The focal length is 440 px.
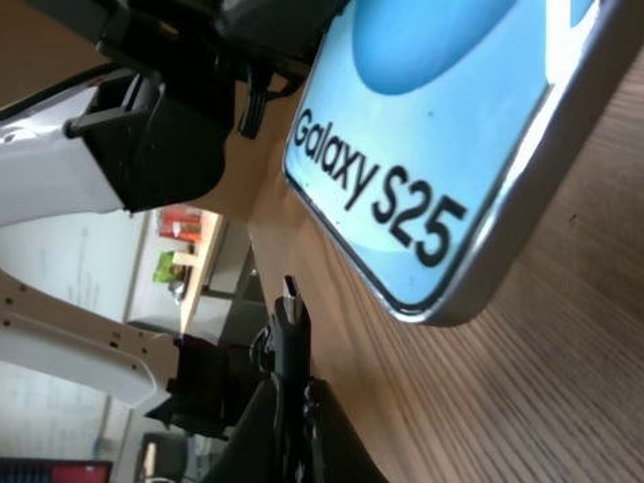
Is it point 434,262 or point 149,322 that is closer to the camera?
point 434,262

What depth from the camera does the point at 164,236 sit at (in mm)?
2194

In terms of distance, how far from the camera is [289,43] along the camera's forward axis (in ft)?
0.348

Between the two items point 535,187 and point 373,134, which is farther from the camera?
point 373,134

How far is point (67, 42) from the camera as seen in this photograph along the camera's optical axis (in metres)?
0.709

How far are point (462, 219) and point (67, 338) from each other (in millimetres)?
380

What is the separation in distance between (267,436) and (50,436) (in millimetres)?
3485

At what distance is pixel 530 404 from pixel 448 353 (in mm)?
69

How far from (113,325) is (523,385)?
0.333 m

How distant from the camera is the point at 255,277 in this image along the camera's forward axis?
2.382 m

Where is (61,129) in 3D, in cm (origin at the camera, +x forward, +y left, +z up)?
(20.8, 13.0, 5.6)

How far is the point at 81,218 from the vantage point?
2162 mm

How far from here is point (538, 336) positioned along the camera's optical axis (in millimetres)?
240

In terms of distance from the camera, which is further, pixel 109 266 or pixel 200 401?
pixel 109 266

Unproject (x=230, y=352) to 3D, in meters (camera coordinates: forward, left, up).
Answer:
(0.482, 0.103, -0.124)

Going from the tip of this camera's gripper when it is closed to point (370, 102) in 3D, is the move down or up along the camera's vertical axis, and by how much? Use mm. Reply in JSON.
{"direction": "up", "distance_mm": 58}

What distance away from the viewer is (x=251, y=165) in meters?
0.893

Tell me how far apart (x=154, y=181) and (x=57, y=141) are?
0.166ft

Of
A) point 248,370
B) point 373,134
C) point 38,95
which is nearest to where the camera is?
point 373,134

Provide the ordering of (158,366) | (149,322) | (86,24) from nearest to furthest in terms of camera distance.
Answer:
1. (86,24)
2. (158,366)
3. (149,322)

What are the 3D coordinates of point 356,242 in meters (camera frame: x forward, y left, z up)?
(0.070, -0.005, 0.000)

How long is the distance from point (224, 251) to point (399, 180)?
2.281 m

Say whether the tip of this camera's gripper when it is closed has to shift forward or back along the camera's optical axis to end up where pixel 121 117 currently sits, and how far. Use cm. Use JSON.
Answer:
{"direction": "forward", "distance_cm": 10.3}

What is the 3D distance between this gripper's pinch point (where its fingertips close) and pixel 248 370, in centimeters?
41.1

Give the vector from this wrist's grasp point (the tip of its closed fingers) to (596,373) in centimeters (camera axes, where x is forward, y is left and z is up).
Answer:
(11.4, -13.3, -2.7)

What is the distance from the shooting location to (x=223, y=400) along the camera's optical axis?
435 millimetres

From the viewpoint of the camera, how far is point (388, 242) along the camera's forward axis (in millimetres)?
62
